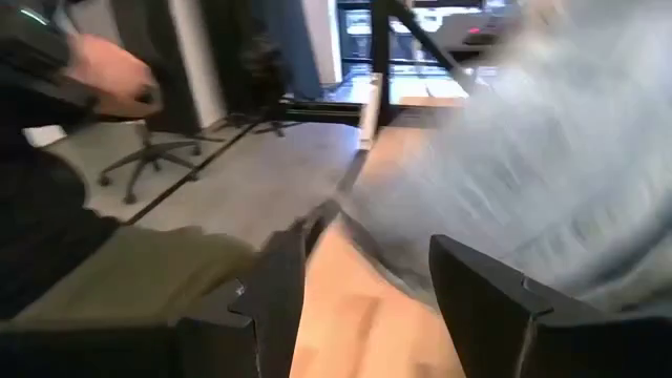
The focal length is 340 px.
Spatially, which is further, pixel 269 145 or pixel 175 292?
pixel 269 145

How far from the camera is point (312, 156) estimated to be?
2.477 m

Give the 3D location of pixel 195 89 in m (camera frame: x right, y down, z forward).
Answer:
(-1.296, -0.894, 2.993)

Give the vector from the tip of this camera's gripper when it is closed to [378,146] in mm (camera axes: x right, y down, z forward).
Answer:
(55, -102, 529)

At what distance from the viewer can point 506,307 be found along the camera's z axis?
0.067 m

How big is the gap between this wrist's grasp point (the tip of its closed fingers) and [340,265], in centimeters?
29.4

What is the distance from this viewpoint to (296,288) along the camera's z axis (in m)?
0.088

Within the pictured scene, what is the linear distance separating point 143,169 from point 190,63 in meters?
1.065

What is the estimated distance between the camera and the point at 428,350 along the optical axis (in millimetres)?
303

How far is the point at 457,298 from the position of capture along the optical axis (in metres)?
0.087

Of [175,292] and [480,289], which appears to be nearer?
[480,289]

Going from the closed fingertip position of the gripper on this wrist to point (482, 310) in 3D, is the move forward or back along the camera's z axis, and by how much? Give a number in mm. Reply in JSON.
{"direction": "back", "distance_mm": 34}

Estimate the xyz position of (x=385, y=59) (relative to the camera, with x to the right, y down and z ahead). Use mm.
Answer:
(81, -250, 648)

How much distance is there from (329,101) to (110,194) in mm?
2100

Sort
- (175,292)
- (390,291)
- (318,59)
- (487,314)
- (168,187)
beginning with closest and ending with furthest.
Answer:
1. (487,314)
2. (390,291)
3. (175,292)
4. (168,187)
5. (318,59)

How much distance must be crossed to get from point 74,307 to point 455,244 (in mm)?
635

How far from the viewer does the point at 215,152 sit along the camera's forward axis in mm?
2680

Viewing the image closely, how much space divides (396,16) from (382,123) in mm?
199

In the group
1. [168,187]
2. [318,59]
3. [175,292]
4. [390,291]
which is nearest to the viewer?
[390,291]

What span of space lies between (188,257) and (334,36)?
3336 millimetres

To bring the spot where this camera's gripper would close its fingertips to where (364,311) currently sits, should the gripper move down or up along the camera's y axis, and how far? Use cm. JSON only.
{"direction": "down", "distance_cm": 10.1}

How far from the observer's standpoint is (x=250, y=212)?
1.956m

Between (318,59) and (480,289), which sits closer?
(480,289)

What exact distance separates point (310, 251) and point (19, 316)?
0.455m

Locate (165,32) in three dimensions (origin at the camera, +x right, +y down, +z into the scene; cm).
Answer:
(-133.2, -119.4, 253.9)

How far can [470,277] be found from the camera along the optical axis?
0.260 ft

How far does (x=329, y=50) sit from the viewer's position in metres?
3.530
